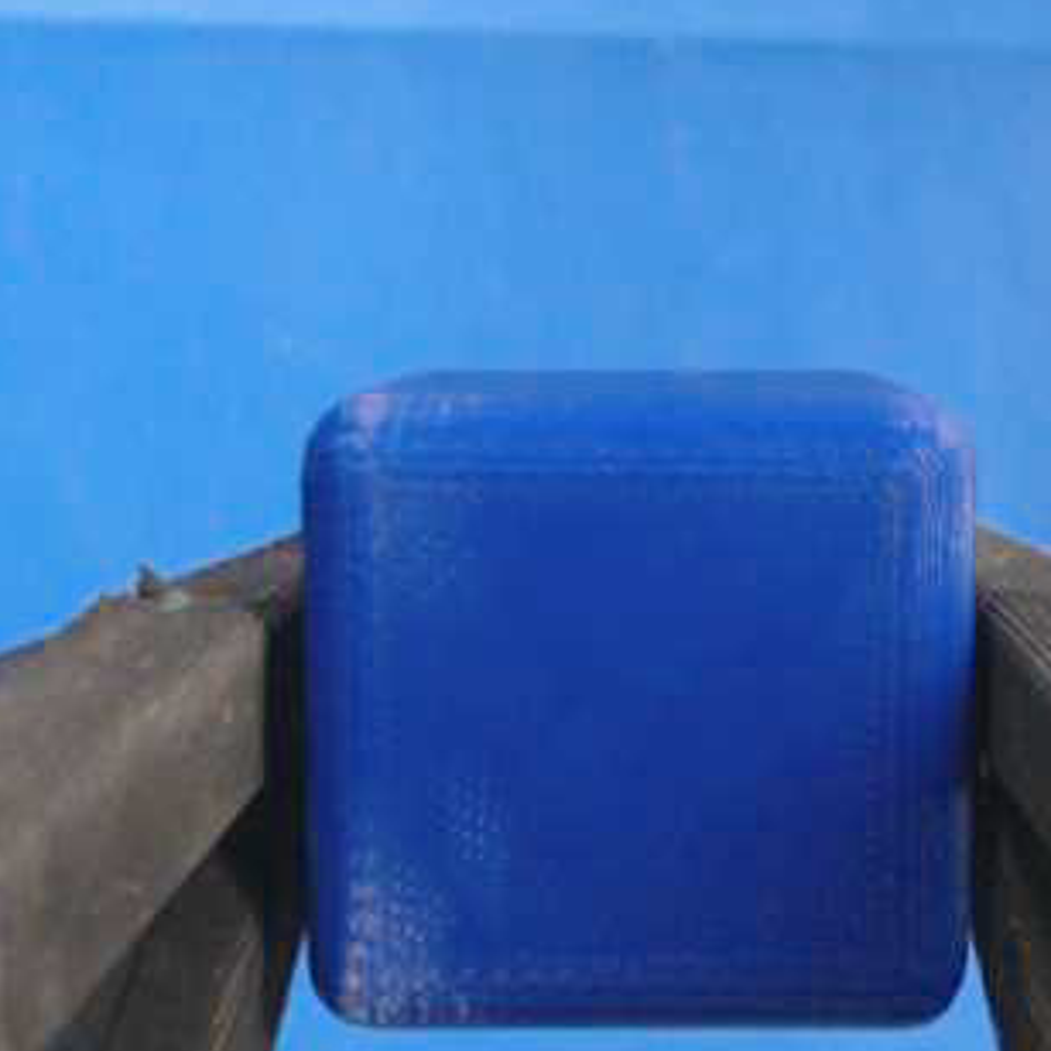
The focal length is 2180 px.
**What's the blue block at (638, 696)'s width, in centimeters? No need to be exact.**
4 cm or so.

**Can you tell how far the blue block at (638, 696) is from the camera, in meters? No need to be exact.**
Roughly 0.13 m from the viewpoint.

